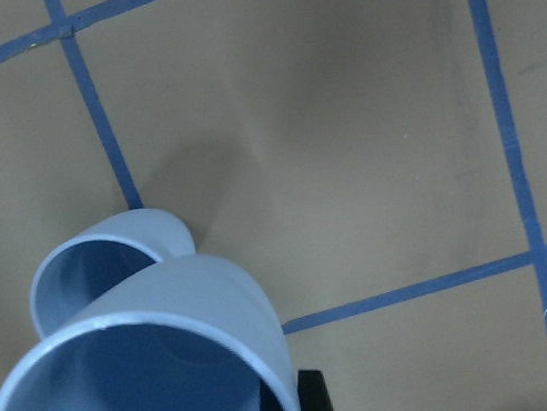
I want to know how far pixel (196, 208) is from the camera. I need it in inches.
13.4in
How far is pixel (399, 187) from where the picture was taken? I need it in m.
0.335m
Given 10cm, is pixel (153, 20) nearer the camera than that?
No
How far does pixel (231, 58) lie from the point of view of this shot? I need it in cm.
31.7cm
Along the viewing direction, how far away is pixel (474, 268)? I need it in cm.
34.7cm
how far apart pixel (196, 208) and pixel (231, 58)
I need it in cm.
9.8cm
